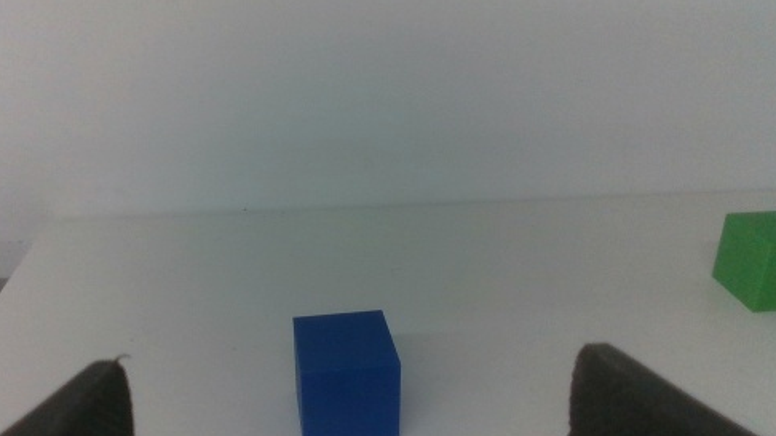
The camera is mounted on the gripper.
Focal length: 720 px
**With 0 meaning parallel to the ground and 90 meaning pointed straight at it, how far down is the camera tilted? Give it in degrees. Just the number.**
26

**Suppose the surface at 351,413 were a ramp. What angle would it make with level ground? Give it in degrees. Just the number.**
87

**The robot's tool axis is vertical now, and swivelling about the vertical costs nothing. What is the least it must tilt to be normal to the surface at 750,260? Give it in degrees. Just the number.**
88

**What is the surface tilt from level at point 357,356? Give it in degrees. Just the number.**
1

